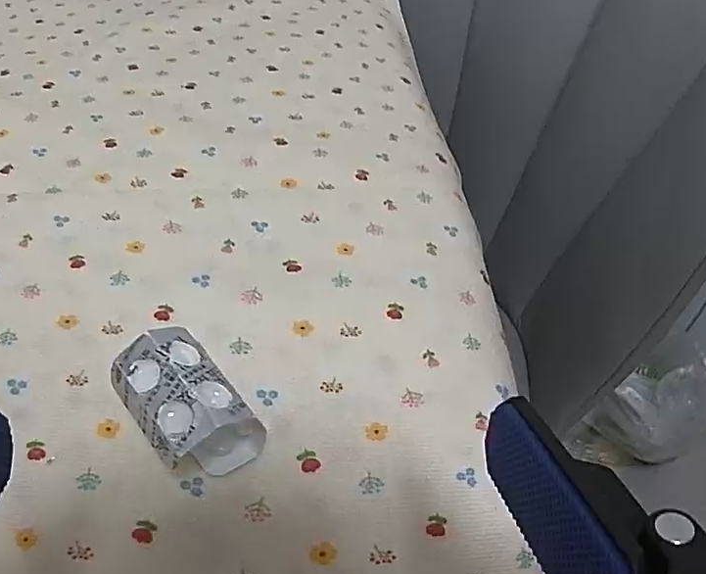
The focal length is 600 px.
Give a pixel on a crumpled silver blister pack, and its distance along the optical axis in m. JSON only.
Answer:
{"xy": [185, 404], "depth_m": 0.163}

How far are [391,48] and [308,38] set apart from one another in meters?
0.06

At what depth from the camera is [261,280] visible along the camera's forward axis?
241 millimetres

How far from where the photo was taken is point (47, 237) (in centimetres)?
23.6

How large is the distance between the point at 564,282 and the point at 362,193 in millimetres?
358

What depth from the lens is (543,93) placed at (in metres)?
0.58

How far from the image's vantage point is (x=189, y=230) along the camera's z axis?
0.832 ft

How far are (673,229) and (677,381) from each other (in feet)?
1.92

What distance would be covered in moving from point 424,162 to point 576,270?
0.31 metres

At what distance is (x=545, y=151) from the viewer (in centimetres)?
58.9

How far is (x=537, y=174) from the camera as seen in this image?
0.60m

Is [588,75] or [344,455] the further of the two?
[588,75]

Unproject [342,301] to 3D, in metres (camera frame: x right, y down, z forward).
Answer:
(-0.004, 0.006, 0.240)

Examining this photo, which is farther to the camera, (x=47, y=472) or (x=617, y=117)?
(x=617, y=117)

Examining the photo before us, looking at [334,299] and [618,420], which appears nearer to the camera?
[334,299]

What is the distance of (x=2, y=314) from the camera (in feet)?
0.67

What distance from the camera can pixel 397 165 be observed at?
308 millimetres

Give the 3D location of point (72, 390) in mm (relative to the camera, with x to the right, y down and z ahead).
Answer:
(-96, 38, 191)
